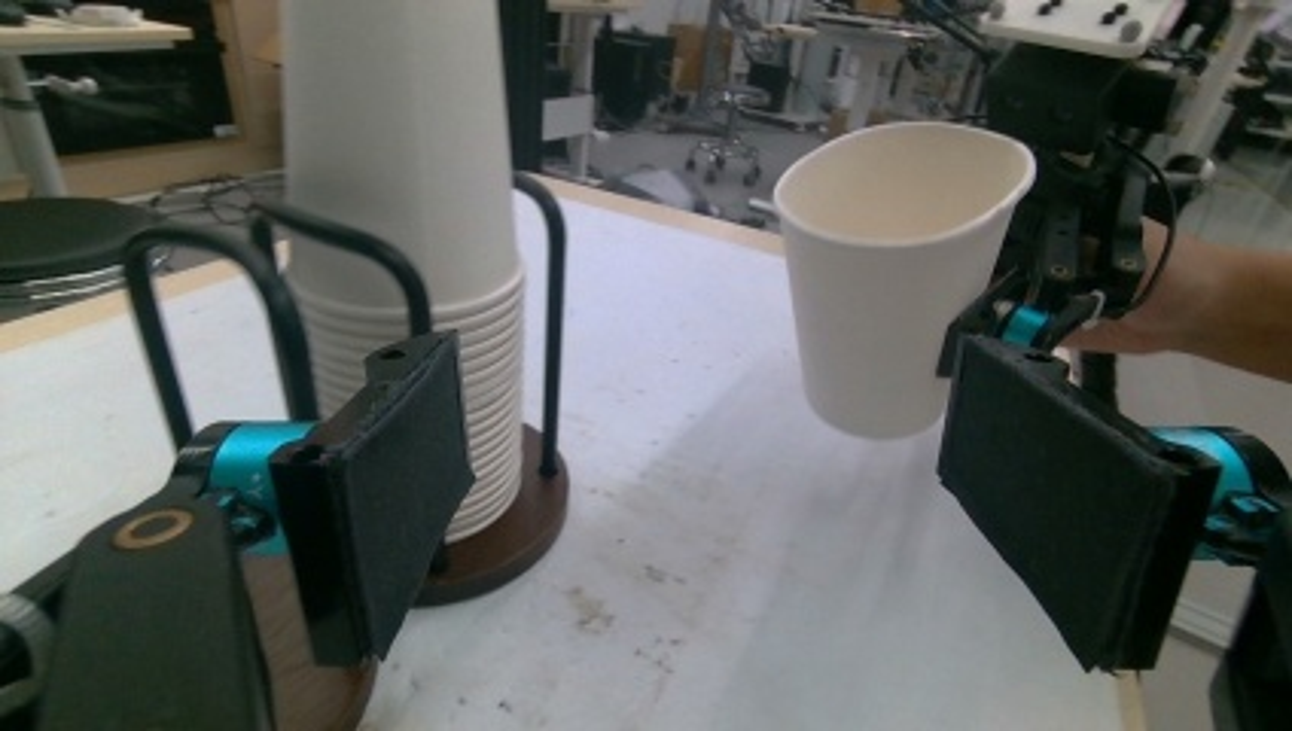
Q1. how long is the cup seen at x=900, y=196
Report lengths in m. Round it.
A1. Roughly 0.11 m

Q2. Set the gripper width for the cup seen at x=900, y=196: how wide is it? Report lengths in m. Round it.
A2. Roughly 0.06 m

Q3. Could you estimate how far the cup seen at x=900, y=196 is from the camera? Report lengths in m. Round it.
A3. Roughly 0.23 m

